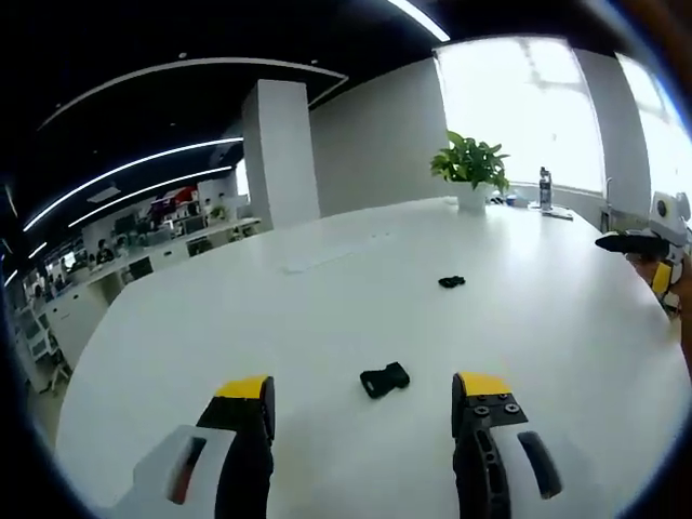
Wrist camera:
* **the point at (488, 325) z-depth (cm):** 18
* **z offset the point at (385, 200) from the point at (382, 433) (cm):** 282
* **the point at (364, 425) camera depth (cm):** 11
